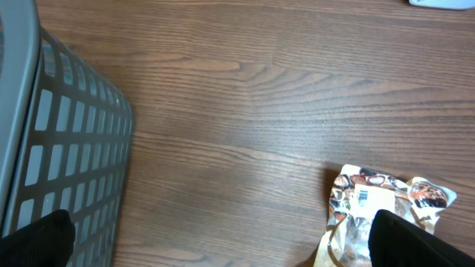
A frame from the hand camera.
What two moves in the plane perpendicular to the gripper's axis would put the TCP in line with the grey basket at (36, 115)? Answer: Left: 102 mm and up: 9 mm
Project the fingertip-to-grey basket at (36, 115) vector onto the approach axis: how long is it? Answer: About 79 mm
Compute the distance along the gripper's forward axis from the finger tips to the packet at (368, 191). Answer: About 209 mm
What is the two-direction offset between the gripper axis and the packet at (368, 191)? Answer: Right: 208 mm and down: 152 mm
